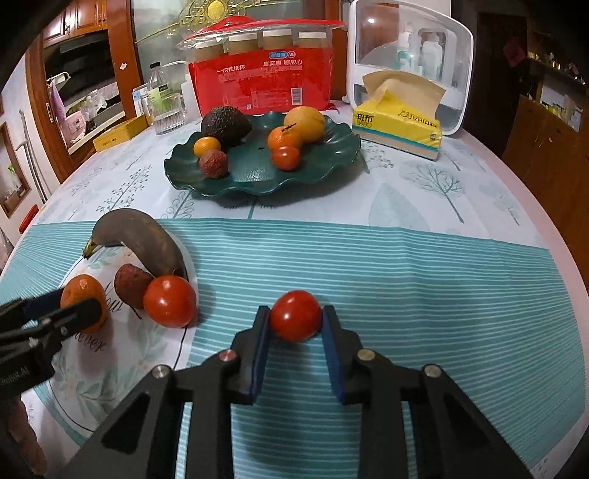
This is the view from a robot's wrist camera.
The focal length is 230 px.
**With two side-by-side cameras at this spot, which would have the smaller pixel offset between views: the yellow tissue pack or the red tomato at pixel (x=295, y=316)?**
The yellow tissue pack.

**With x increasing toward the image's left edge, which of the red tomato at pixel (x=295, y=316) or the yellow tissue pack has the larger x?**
The red tomato.

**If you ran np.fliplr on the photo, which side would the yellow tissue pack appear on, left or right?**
Left.

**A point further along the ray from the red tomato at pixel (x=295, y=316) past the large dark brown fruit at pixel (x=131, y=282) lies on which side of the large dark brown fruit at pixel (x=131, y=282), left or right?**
Left.

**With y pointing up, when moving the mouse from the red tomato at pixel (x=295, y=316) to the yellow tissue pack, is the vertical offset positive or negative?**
Positive.

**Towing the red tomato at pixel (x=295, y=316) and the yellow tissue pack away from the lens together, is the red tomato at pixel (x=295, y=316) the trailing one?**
Yes.

